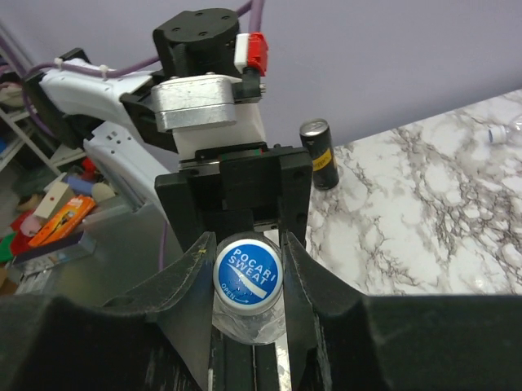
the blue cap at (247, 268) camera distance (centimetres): 12.5
